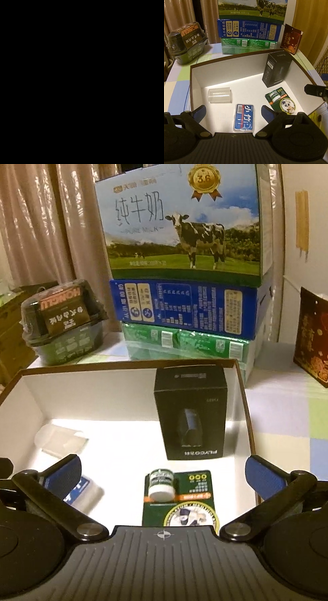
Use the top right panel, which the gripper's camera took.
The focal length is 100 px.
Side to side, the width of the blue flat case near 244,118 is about 5.1 centimeters.
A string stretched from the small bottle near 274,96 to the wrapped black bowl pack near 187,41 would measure 41.2 centimeters.
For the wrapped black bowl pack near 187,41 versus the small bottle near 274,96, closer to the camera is the small bottle.
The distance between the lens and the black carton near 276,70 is 28.6 centimeters.
